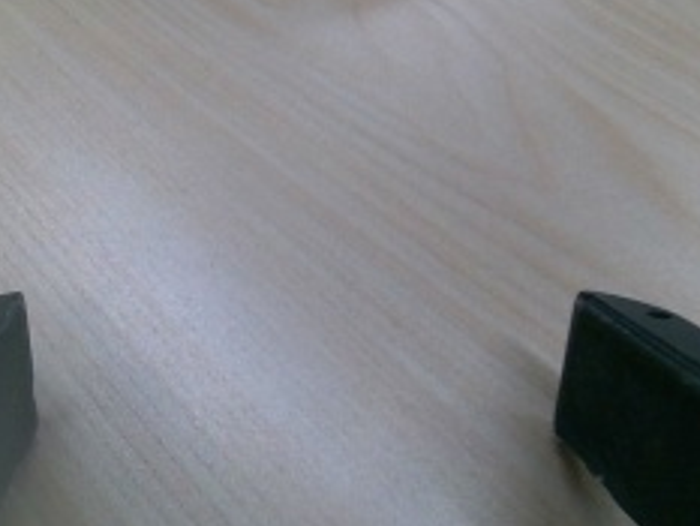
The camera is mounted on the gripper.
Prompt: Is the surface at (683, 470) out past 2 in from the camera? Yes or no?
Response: yes

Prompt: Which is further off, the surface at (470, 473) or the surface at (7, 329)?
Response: the surface at (470, 473)

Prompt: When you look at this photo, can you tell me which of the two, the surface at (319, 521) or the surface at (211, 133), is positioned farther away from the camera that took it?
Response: the surface at (211, 133)

